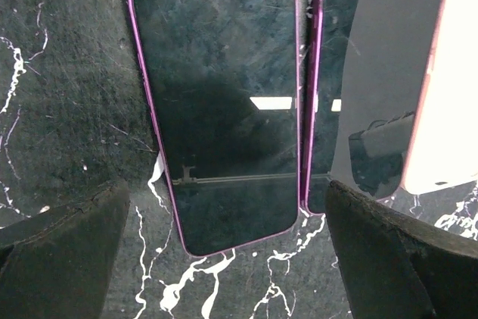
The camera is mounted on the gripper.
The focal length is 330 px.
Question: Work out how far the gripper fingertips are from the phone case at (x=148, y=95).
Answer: 5.2 cm

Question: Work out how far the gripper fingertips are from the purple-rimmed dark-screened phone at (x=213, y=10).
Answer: 7.7 cm

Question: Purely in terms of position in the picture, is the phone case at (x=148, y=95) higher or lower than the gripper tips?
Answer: higher

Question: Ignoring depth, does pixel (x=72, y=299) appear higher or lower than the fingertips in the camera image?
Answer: lower

